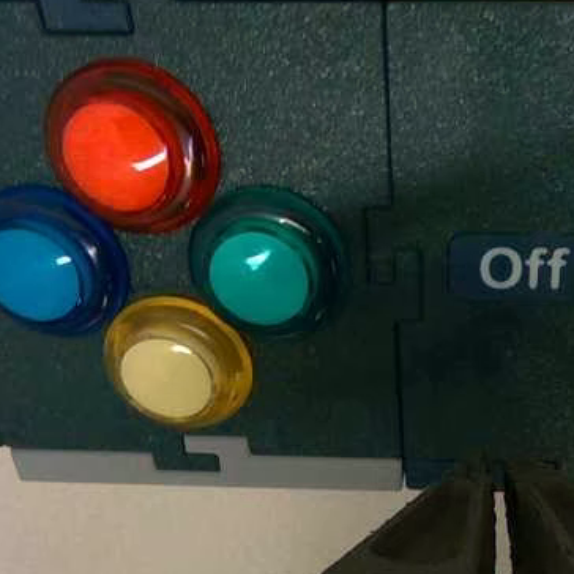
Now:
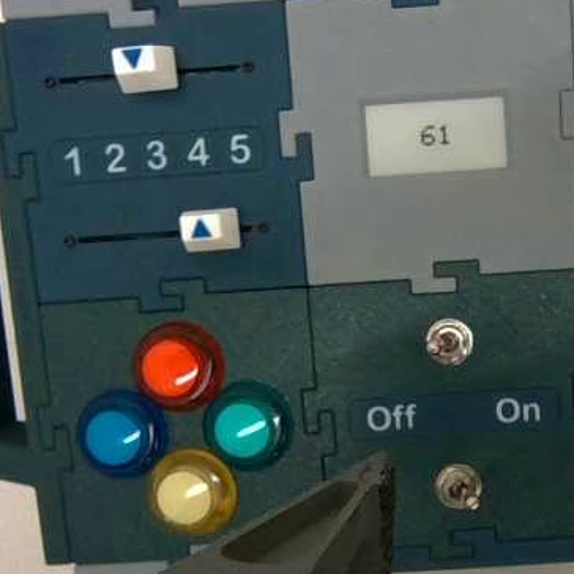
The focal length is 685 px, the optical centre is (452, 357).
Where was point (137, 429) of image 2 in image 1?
[71, 262]
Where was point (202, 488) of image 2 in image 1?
[195, 364]
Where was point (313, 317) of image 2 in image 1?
[392, 67]
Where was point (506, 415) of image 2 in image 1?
out of view
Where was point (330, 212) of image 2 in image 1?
out of view
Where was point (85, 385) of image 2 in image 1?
out of view
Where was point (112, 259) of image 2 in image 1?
out of view
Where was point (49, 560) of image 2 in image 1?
out of view
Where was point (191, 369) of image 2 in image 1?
[157, 157]
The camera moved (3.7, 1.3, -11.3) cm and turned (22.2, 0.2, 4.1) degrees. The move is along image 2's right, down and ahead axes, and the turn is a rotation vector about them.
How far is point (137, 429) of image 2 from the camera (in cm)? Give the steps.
In image 1: (71, 262)
Lens distortion: small
Corrected for the turn = (71, 262) rotated by (-22.2, -0.2, -4.1) degrees = (60, 561)
Disparity in y = 561 - 429 = 132 px
Pixels from centre = 561 - 357 = 204 px
Depth = (focal length * move down - pixels from centre * move ahead) / disparity = (685 * 1.3 - 204 * (-11.3)) / 132 = (890.5 - (-2305.2)) / 132 = 3195.7 / 132 = 24.2 cm
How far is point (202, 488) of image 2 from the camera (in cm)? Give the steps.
In image 1: (195, 364)
Lens distortion: small
Corrected for the turn = (195, 364) rotated by (-22.2, -0.2, -4.1) degrees = (180, 666)
Disparity in y = 666 - 488 = 178 px
Pixels from centre = 666 - 357 = 309 px
Depth = (focal length * move down - pixels from centre * move ahead) / disparity = (685 * 1.3 - 309 * (-11.3)) / 178 = (890.5 - (-3491.7)) / 178 = 4382.2 / 178 = 24.6 cm
